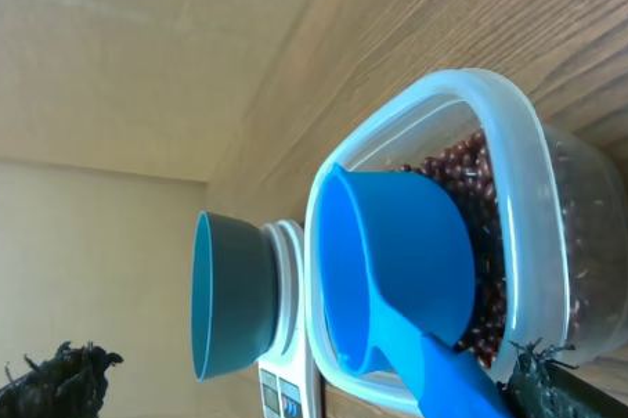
Pointing the fingers straight at the container at (x=565, y=295) calls for a shift of six centimetres right and one centimetre up.
The separation between the fingertips and the blue scoop at (x=394, y=259) measures eight centimetres.
The approach depth from the fingertips to the container at (x=565, y=295) is about two centimetres.
